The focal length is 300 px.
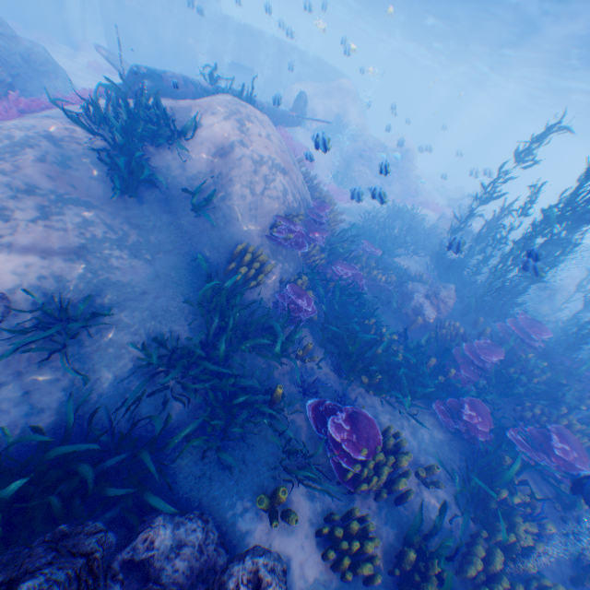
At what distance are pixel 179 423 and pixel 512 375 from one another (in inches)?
341

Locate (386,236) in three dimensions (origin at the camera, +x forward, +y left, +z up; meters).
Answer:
(14.66, -4.56, 2.91)

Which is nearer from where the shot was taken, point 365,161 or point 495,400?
point 495,400

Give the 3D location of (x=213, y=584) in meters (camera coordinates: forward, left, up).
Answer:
(3.17, 0.88, -3.11)

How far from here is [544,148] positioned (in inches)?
2963

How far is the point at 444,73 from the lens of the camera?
4525cm

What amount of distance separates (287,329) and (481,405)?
17.0ft

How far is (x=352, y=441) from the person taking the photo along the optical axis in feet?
17.7

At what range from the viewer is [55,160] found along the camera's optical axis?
6.32 meters

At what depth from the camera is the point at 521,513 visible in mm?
5973

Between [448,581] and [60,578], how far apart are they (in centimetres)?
468

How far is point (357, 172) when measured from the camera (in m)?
22.1

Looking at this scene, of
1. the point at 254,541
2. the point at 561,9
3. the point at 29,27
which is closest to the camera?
the point at 254,541

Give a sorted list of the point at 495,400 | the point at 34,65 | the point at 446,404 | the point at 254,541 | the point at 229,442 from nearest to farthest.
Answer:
1. the point at 254,541
2. the point at 229,442
3. the point at 446,404
4. the point at 495,400
5. the point at 34,65

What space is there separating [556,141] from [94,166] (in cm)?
7817

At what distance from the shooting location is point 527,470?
6980 millimetres

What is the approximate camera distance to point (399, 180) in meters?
24.1

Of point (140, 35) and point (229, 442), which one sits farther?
point (140, 35)

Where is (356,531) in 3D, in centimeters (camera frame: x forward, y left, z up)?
(459, -95, -368)

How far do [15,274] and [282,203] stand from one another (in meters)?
6.47

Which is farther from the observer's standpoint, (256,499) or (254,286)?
(254,286)

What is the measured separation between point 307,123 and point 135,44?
14.9 m

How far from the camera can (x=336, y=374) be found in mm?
7223
